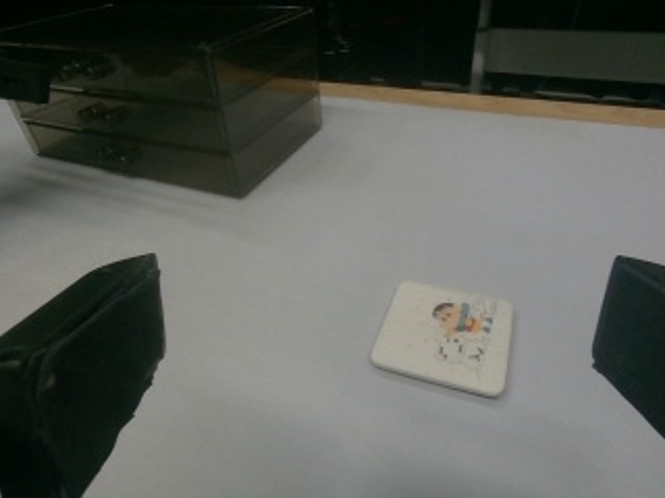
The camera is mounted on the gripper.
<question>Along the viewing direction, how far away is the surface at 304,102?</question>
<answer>Looks like 37.9 centimeters.</answer>
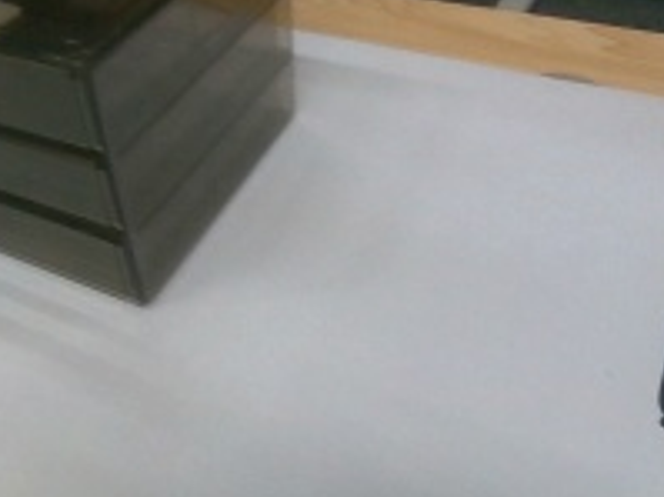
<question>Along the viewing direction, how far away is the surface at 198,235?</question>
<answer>Looks like 29.1 centimeters.</answer>
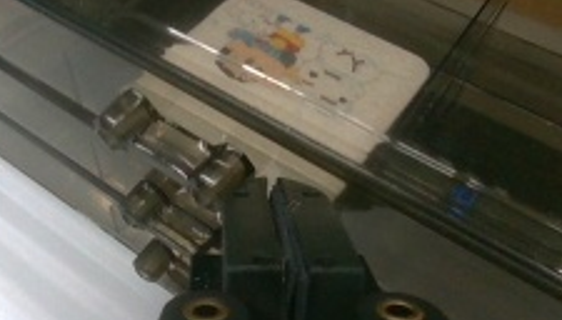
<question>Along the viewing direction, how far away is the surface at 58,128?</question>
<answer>Looks like 15.5 centimeters.</answer>
